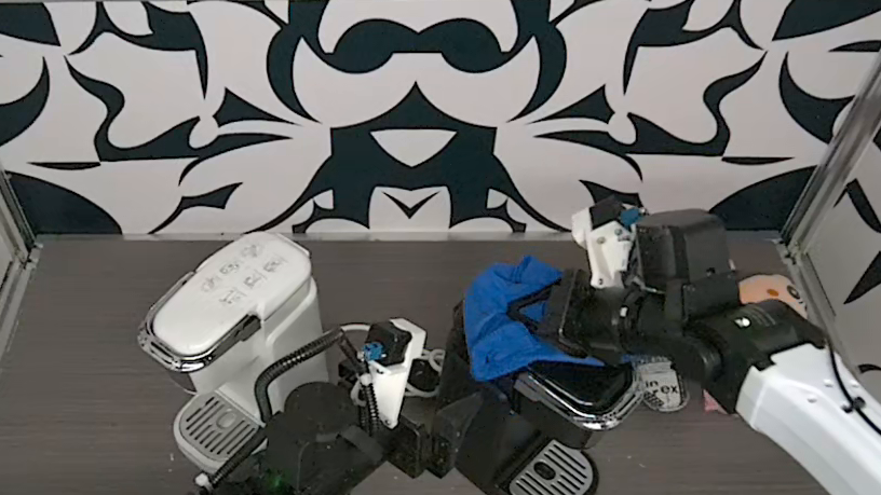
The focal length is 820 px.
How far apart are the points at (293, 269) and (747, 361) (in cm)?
47.4
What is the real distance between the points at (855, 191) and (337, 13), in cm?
75.5
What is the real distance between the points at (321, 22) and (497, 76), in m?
0.236
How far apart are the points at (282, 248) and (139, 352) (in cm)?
19.2
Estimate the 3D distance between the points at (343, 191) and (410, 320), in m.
0.517
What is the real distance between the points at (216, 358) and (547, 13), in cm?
58.2
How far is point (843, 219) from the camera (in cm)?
116.3
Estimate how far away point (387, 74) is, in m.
1.055
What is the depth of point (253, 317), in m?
0.832
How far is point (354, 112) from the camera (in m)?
1.103
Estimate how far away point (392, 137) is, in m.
1.127
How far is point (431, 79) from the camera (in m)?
1.059
